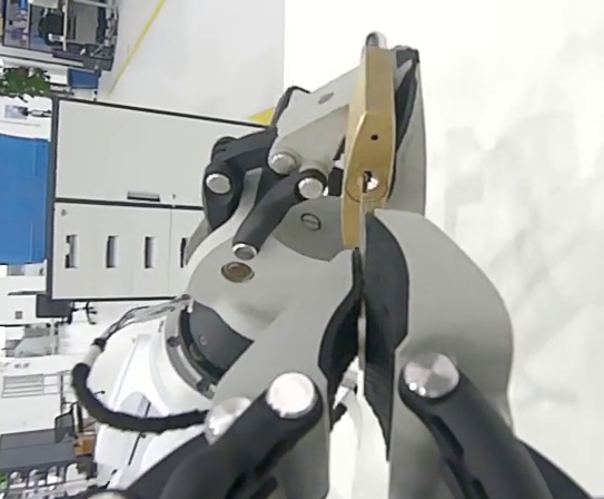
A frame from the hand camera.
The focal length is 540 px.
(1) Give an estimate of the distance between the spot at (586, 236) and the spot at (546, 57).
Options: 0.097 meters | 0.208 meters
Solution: 0.097 meters
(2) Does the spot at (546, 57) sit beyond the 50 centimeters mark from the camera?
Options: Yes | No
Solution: No
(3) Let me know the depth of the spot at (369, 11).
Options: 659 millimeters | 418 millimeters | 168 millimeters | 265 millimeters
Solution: 418 millimeters
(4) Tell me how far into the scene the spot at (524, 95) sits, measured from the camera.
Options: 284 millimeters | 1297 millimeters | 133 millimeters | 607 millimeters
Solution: 284 millimeters
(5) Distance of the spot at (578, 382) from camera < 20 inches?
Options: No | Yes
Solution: Yes
